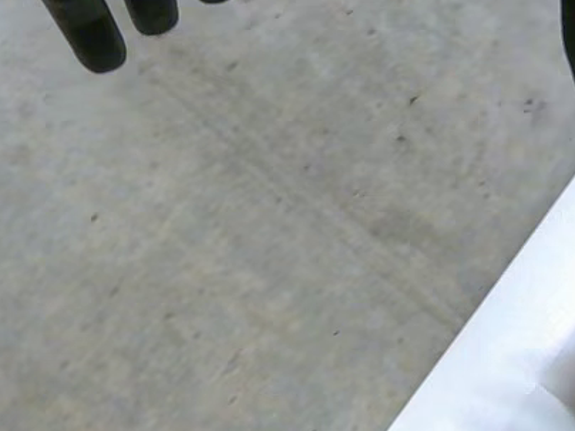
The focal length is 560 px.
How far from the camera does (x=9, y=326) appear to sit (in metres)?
0.491

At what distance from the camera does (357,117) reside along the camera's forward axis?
1.713 feet

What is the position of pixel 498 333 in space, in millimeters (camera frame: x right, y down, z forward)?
(163, 91, 425)

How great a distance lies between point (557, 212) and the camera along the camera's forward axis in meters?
0.496

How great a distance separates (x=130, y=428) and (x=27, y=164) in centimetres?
24.7

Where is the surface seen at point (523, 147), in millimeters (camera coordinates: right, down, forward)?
(228, -66, 526)

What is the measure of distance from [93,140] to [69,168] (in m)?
0.033

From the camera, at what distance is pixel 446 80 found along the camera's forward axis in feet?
1.737

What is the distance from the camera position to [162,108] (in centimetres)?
51.5

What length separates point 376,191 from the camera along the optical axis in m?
0.516

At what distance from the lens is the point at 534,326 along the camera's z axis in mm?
381

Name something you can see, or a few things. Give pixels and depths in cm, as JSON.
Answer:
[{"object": "grey concrete floor", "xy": [147, 246], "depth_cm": 50.2}]

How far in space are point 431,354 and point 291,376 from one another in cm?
12.8

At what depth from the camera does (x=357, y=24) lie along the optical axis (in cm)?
53.1

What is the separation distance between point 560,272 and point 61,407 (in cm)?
41.7
